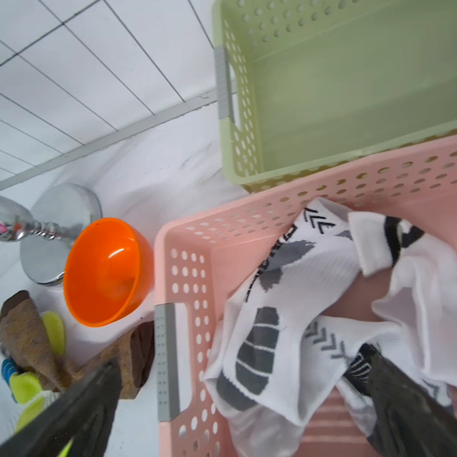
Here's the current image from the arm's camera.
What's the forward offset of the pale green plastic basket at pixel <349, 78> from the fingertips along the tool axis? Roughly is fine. 26 cm
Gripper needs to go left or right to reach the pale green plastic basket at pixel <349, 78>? right
